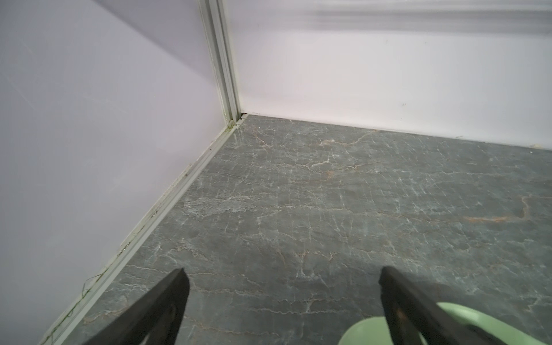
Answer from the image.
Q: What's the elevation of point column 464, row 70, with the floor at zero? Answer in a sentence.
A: It's 11 cm up.
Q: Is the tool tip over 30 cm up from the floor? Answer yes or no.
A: no
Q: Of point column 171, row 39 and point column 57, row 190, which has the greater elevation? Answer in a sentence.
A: Point column 171, row 39 is higher.
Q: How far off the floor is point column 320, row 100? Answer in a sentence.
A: Its height is 4 cm.
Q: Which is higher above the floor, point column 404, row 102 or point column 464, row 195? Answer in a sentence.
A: It's point column 404, row 102.
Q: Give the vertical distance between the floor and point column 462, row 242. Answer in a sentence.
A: Its height is 0 cm.
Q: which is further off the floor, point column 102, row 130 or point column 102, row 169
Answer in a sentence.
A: It's point column 102, row 130.
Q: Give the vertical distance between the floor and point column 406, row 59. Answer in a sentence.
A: Its height is 12 cm.
